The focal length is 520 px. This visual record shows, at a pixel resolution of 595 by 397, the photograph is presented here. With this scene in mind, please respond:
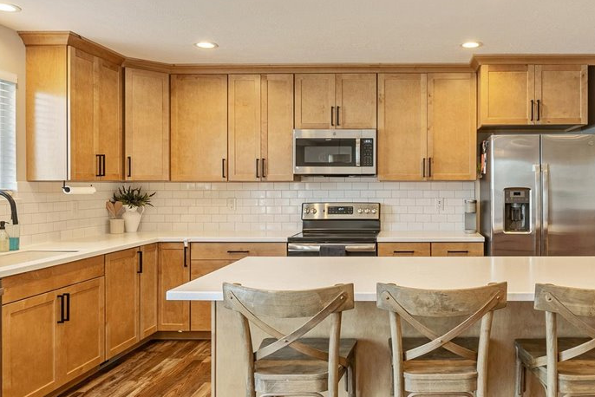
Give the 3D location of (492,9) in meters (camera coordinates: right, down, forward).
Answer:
(1.17, -1.14, 2.97)

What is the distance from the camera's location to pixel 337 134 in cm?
460

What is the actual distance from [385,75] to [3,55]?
2.83 metres

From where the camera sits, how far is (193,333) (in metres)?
4.71

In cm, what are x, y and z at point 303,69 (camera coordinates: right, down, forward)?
(7, -115, 468)

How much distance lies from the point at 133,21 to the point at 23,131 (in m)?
1.17

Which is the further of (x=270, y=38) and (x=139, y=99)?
(x=139, y=99)

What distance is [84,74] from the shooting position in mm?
4180

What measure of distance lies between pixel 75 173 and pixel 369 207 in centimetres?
240

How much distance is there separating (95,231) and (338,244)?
2.14 m

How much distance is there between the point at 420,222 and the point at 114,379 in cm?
280

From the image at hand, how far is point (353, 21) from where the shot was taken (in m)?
3.34

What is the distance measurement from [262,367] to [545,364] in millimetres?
1117

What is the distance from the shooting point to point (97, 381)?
3784mm

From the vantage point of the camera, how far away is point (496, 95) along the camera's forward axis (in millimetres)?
4150

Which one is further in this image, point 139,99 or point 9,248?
point 139,99

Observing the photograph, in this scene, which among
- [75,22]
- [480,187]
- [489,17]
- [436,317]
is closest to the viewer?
[436,317]

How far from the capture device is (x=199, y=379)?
370 centimetres

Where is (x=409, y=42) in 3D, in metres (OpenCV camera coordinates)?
(0.85, -1.17, 3.79)

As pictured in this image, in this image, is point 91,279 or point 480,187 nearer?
point 91,279

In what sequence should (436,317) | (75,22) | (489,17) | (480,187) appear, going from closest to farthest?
1. (436,317)
2. (489,17)
3. (75,22)
4. (480,187)

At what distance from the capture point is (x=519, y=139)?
3892mm

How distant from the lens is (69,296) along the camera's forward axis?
11.5ft
